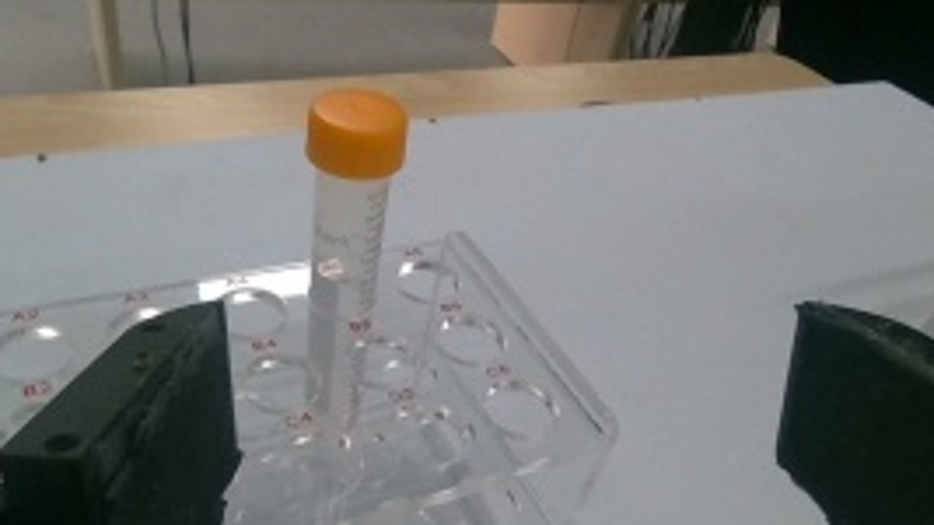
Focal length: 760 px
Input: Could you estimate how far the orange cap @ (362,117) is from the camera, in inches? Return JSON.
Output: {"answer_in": 6.2}
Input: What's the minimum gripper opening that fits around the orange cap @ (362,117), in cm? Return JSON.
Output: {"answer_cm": 2.0}
